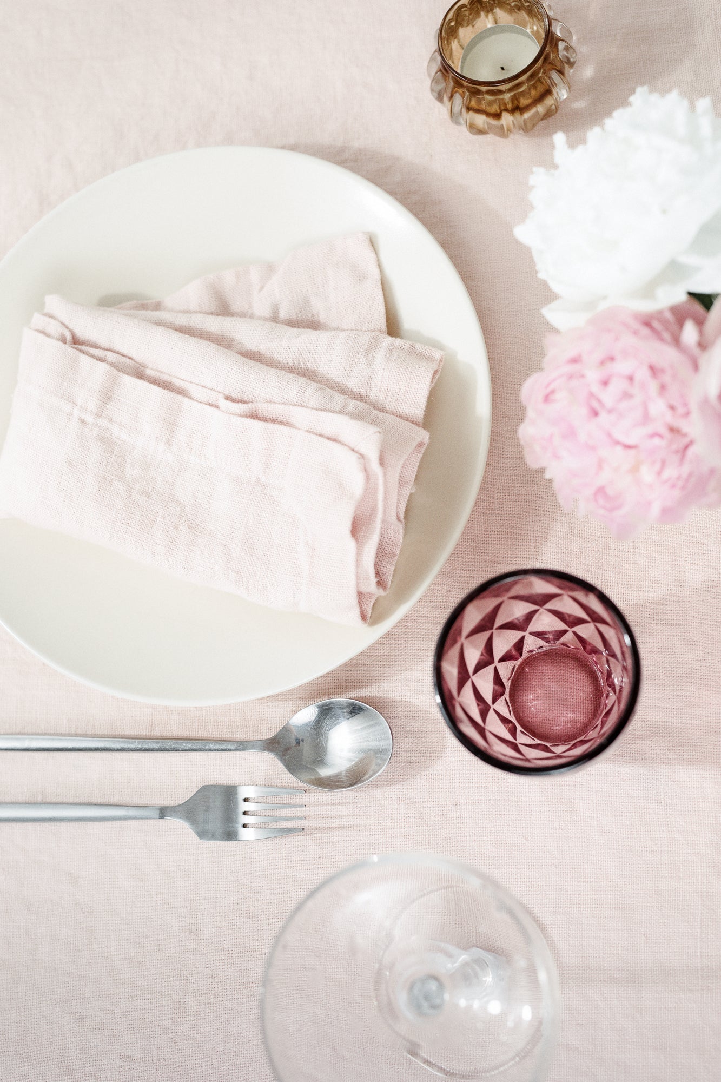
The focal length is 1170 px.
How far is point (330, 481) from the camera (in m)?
0.479
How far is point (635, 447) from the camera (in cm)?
37.1
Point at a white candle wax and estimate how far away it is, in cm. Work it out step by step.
Position in the image: (498, 52)
Endpoints: (460, 68), (535, 39)
Apparent span = √((535 - 460)² + (68 - 39)²) = 80 px
Physical span ≈ 3.8 cm
Distance from the camera = focal length · physical span / apparent span = 1170 · 3.8 / 80 = 55.6 cm
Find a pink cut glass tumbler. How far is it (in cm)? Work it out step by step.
Position in the image: (536, 671)
Endpoints: (434, 671), (640, 671)
Apparent span = 640 - 434 = 206 px
Physical span ≈ 8.9 cm
Distance from the camera = focal length · physical span / apparent span = 1170 · 8.9 / 206 = 50.5 cm
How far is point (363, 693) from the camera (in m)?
0.547
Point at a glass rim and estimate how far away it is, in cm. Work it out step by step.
Position in the image: (595, 746)
Endpoints: (478, 586), (593, 757)
Apparent span = √((593 - 478)² + (757 - 586)²) = 206 px
Physical span ≈ 8.4 cm
Distance from the camera = focal length · physical span / apparent span = 1170 · 8.4 / 206 = 47.7 cm
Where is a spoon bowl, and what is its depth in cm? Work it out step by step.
Position in the image: (335, 744)
Endpoints: (268, 749), (392, 740)
Apparent span = √((392 - 268)² + (749 - 740)²) = 124 px
Physical span ≈ 5.7 cm
Distance from the camera = focal length · physical span / apparent span = 1170 · 5.7 / 124 = 53.8 cm
